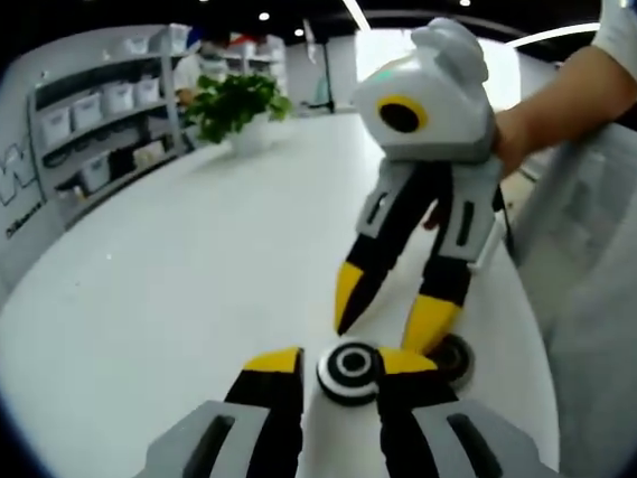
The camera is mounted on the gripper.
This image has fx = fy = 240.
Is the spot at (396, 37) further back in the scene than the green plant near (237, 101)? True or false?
True
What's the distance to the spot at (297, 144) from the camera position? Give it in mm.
About 738mm.
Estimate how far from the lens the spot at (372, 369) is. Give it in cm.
11.5cm from the camera.
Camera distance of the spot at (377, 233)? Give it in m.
Estimated at 0.149m.
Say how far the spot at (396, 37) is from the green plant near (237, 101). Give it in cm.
~501.6cm
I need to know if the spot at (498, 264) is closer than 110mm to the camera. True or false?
False
